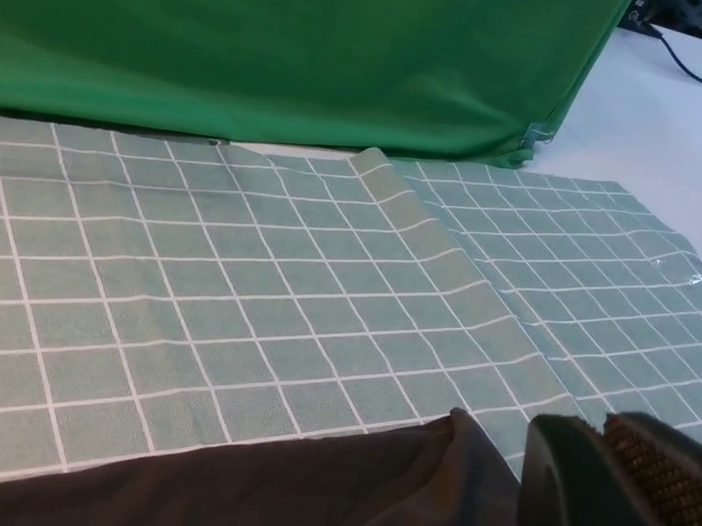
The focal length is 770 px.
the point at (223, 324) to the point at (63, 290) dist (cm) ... 10.6
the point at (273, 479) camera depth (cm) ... 43.3
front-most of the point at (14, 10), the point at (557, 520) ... point at (557, 520)
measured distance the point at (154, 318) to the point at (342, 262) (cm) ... 18.7
